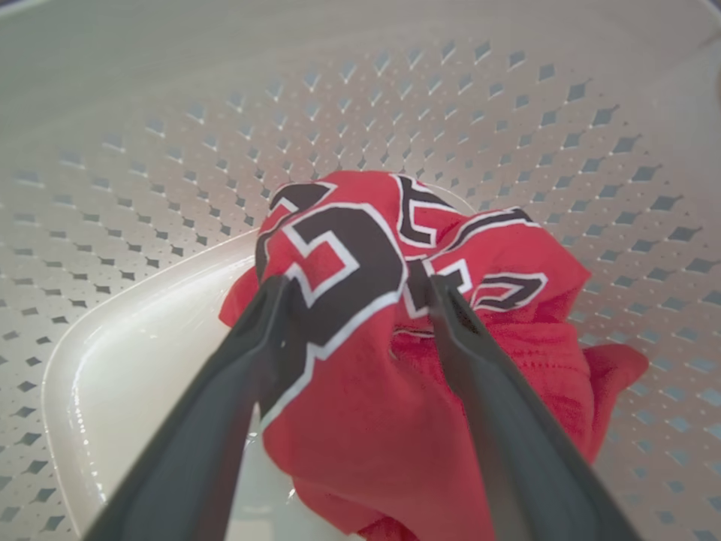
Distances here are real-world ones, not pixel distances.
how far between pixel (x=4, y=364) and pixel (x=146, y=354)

About 58 mm, straight-line.

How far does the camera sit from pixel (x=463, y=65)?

Around 127 mm.

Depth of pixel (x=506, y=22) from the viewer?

112 mm from the camera.

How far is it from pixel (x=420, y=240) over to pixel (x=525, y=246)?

About 34 mm apart.

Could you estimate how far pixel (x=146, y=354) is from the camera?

I'd say 194 mm.

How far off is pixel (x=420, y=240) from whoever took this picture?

The camera is 123 mm from pixel (x=420, y=240).

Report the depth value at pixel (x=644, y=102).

Depth: 111 mm.

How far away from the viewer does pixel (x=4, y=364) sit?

About 147 mm from the camera.

